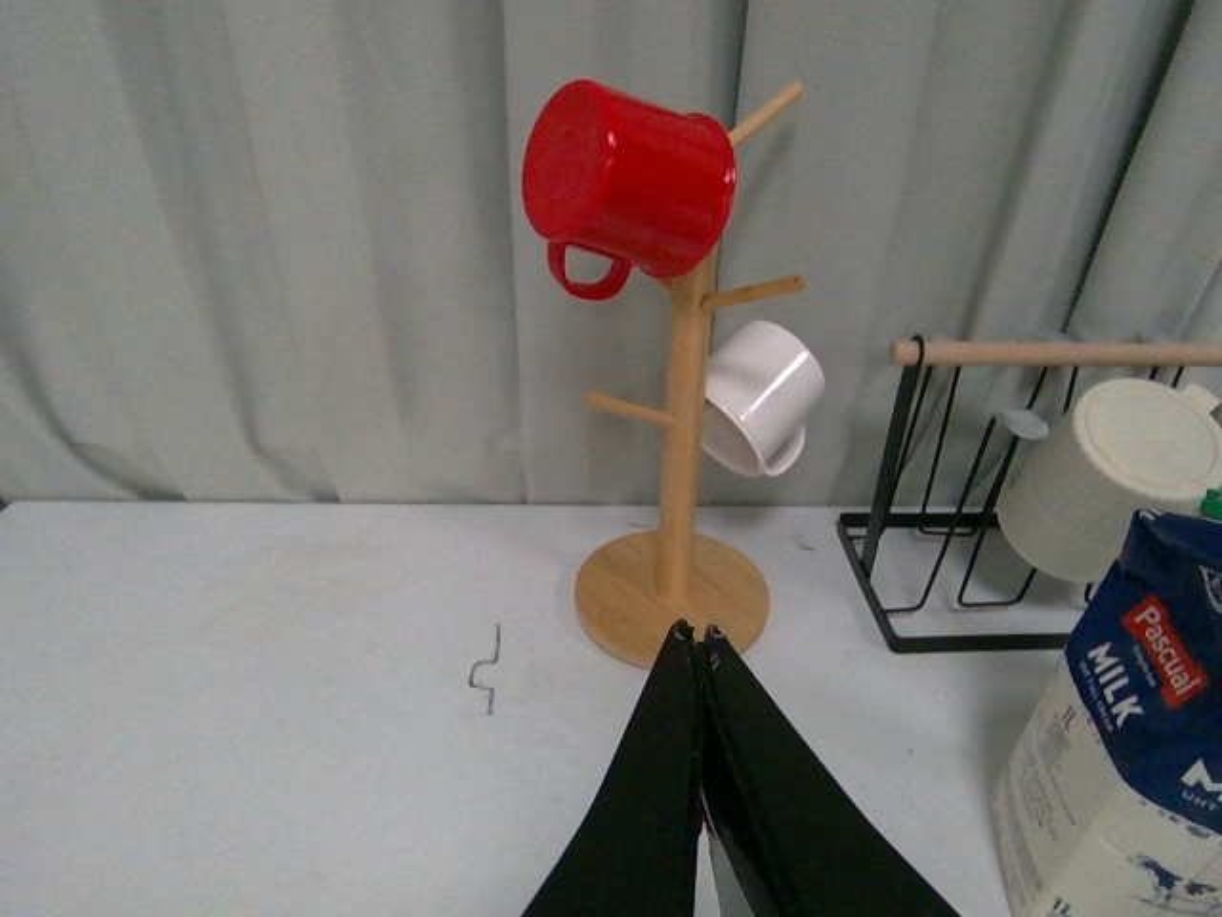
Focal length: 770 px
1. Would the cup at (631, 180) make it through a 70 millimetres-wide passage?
No
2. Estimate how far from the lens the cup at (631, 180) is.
About 301 millimetres
